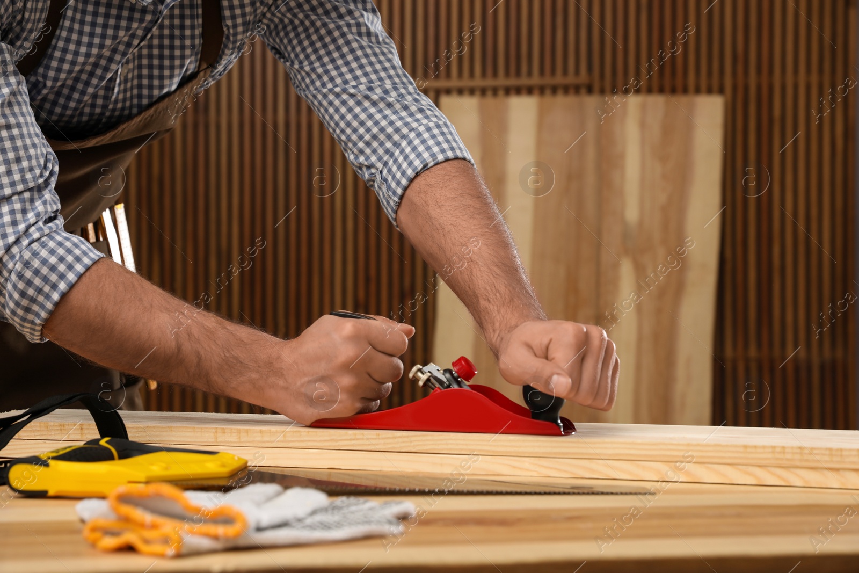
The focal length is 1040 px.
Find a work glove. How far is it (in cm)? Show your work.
Pixel: (230, 519)
Endpoints: (82, 519), (412, 514)
Span in pixels = sqrt((412 - 82)^2 + (519 - 514)^2) = 330 px
Physical span: about 20.7 cm
Depth = focal length * physical span / span in pixels = 1040 * 20.7 / 330 = 65.2 cm
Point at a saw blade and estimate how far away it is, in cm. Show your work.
Pixel: (412, 486)
Endpoints: (174, 483), (648, 490)
Span in pixels = sqrt((648 - 174)^2 + (490 - 483)^2) = 474 px
Physical span: about 35.4 cm
Depth = focal length * physical span / span in pixels = 1040 * 35.4 / 474 = 77.7 cm
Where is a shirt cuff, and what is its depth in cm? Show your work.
Pixel: (416, 161)
Endpoints: (378, 197), (453, 126)
Span in pixels = sqrt((453 - 378)^2 + (197 - 126)^2) = 103 px
Physical span: about 10.9 cm
Depth = focal length * physical span / span in pixels = 1040 * 10.9 / 103 = 110.1 cm
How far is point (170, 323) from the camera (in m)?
0.93
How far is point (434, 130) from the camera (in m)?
1.11
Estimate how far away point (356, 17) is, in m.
1.16
